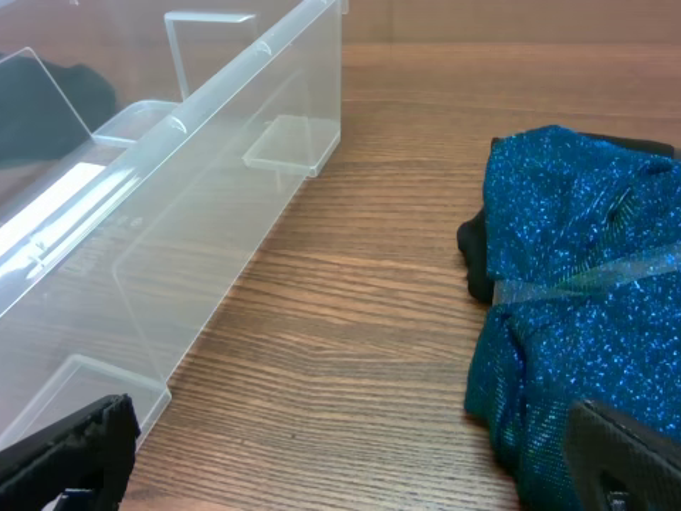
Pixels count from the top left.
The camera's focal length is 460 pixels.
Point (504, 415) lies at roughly 0.195 m from the camera.
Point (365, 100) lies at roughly 0.470 m from the camera.
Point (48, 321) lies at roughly 0.145 m from the camera.
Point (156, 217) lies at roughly 0.188 m from the camera.
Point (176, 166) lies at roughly 0.190 m from the camera.
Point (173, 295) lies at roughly 0.225 m from the camera.
